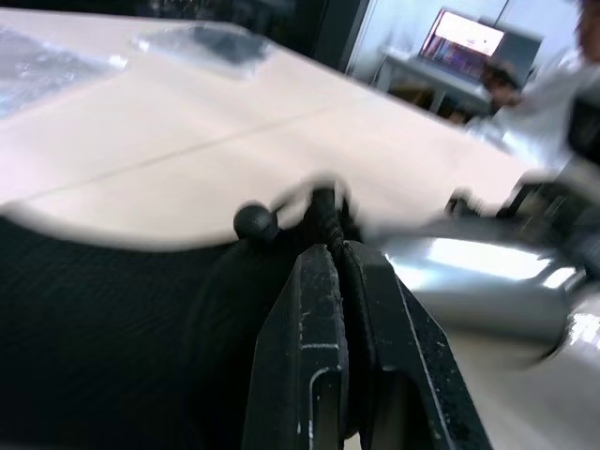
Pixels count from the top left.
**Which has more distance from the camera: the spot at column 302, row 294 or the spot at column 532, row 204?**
the spot at column 532, row 204

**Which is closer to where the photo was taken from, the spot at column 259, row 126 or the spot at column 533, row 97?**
the spot at column 259, row 126

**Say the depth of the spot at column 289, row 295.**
7.0 cm

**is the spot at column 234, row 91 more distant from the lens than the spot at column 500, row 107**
no

